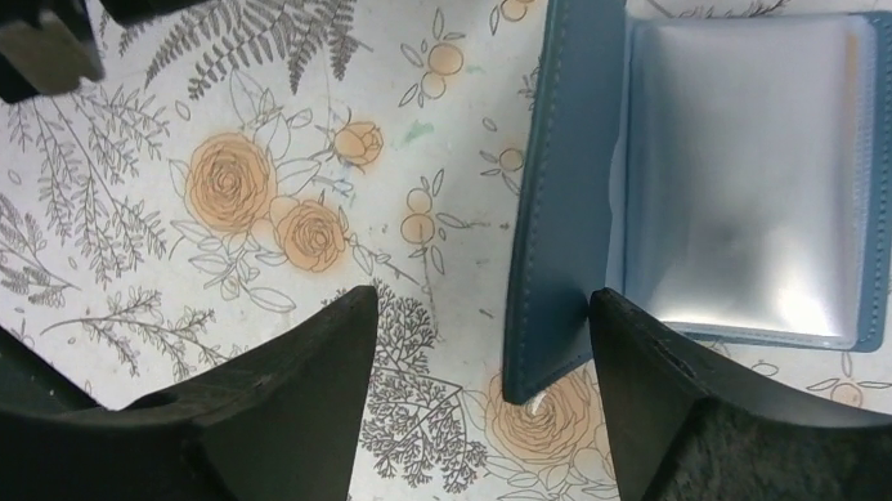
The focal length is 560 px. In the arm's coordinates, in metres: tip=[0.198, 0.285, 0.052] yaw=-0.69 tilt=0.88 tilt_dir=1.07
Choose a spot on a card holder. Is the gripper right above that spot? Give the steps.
Card holder: pixel (724, 178)
Spot straight below the gripper: (514, 283)
Offset right in the image ≈ 0.066 m
Offset up in the image ≈ 0.034 m
Image right, in the arm's axes = (cos(yaw), sin(yaw)) = (cos(-0.69), sin(-0.69)) = (0.771, -0.637)
Image up, in the arm's axes = (-sin(yaw), cos(yaw)) = (0.637, 0.771)
Move = offset right × image right + offset up × image up = 0.066 × (0.771, -0.637) + 0.034 × (0.637, 0.771) = (0.073, -0.016) m
New position = tip + move = (0.198, 0.285) + (0.073, -0.016) = (0.271, 0.269) m
Length of the move = √(0.073² + (-0.016)²) = 0.075 m
Lined up (within 0.02 m)? 0.075 ≥ 0.02, so no
